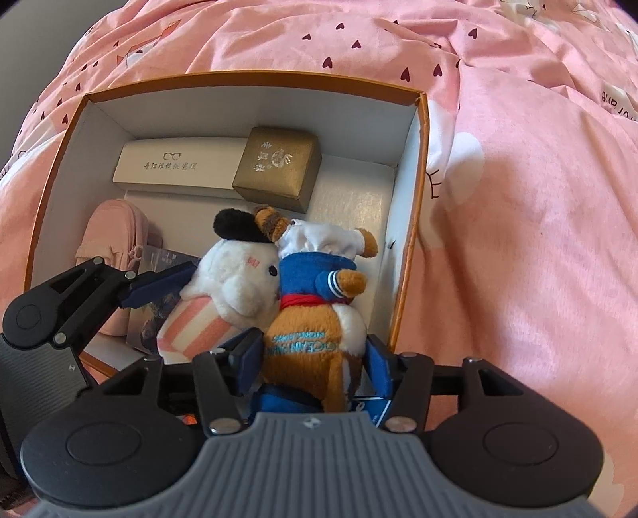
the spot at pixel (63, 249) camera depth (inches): 8.2
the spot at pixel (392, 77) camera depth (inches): 9.4
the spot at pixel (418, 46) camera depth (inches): 9.4
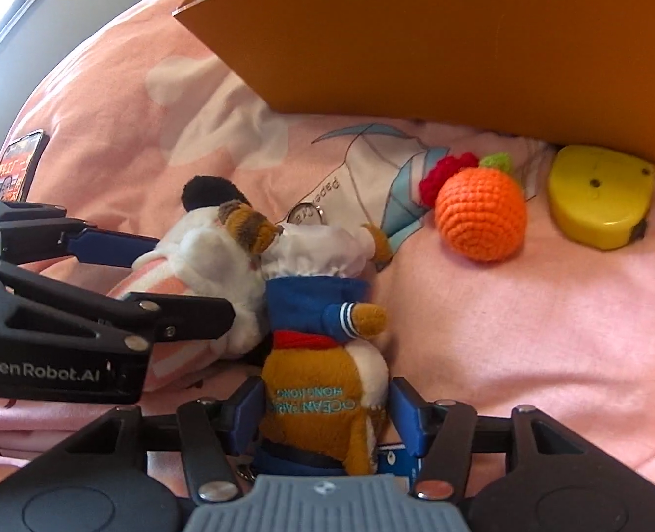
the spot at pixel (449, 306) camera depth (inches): 5.8
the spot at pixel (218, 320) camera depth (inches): 5.2
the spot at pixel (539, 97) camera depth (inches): 5.4
